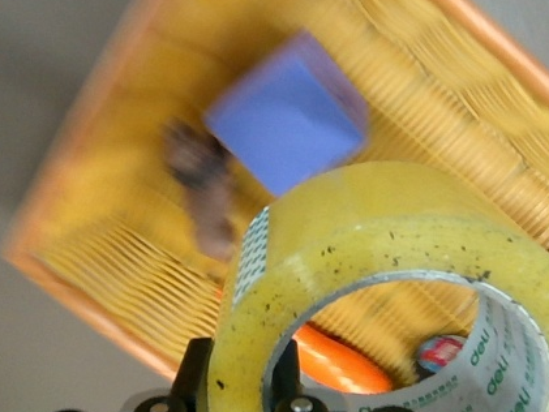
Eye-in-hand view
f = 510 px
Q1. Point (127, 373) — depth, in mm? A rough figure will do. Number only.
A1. 427

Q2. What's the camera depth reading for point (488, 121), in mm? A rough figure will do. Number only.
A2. 301

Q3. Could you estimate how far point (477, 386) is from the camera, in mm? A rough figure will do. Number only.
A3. 167

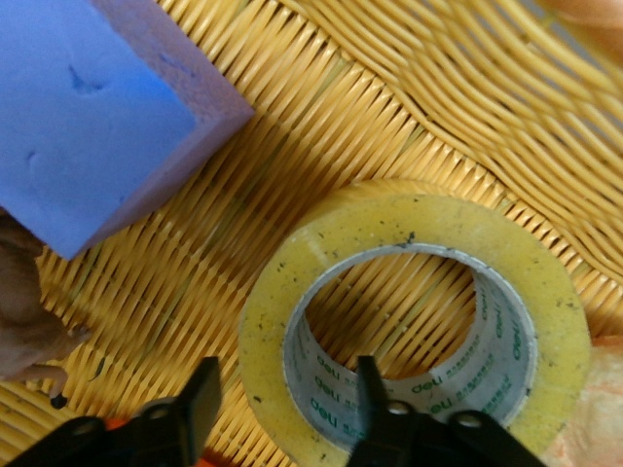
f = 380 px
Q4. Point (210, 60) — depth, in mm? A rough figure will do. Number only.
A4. 147

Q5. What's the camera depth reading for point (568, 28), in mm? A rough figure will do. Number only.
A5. 88

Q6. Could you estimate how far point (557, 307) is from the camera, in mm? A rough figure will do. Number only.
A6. 112

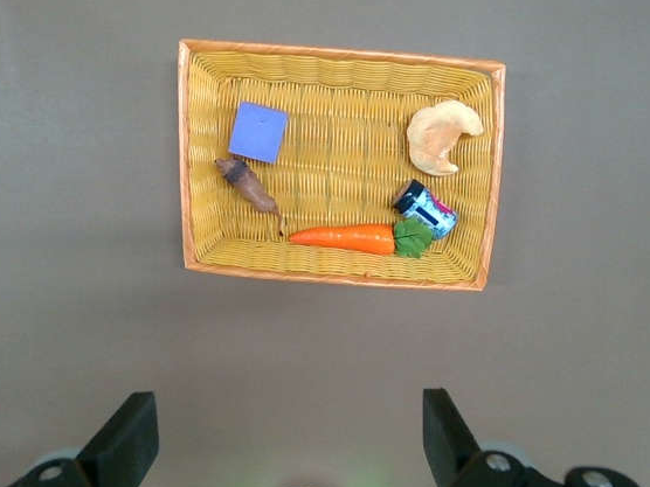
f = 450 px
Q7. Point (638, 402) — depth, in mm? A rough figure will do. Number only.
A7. 683

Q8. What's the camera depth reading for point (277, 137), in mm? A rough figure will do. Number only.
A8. 551

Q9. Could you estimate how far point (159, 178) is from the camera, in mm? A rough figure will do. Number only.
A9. 623

